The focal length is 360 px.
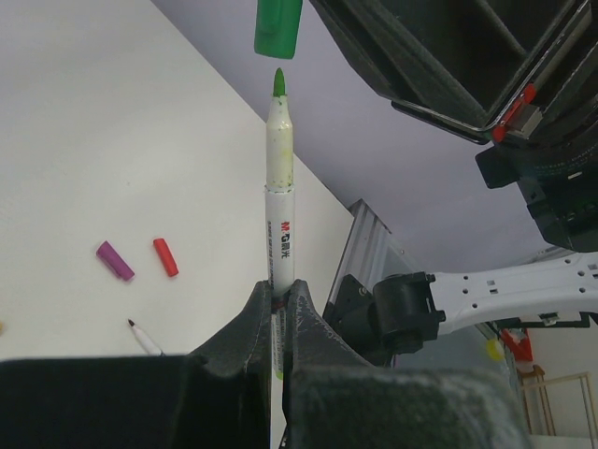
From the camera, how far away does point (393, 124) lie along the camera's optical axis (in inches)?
24.05

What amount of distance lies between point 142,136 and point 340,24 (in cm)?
39.0

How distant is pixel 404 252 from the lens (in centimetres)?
75.0

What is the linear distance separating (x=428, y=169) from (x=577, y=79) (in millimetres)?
541

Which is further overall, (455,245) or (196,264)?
(455,245)

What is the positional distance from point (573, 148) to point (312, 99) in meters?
0.494

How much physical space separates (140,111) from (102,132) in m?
0.067

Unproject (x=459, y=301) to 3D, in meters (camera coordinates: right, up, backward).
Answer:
(0.177, -0.084, -0.411)

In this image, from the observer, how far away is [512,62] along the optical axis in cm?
11.0

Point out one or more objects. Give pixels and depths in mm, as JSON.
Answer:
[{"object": "green pen", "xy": [278, 215], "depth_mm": 119}]

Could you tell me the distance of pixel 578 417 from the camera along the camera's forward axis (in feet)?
5.829

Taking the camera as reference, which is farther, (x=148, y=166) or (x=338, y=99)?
(x=338, y=99)

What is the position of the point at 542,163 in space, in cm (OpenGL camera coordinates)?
(12.7, 3.4, -19.1)

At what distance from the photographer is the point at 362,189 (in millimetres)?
703

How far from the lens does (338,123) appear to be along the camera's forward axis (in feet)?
2.084

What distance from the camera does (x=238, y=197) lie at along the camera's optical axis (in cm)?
50.5

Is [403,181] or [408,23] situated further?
[403,181]

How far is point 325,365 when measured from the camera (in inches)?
2.81
